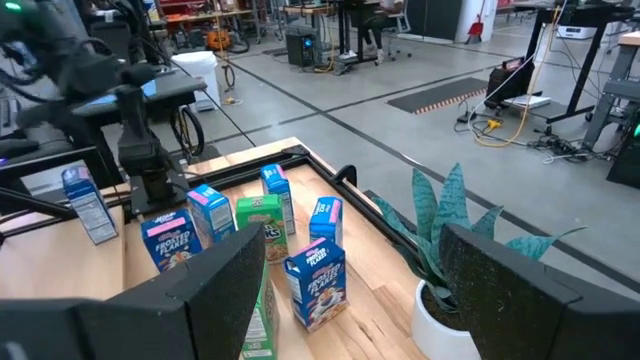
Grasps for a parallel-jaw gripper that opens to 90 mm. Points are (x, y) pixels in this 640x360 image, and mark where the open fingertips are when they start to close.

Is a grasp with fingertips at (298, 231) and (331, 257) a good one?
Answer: No

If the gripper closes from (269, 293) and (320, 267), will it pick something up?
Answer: No

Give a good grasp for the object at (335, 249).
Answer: [[282, 275], [347, 262]]

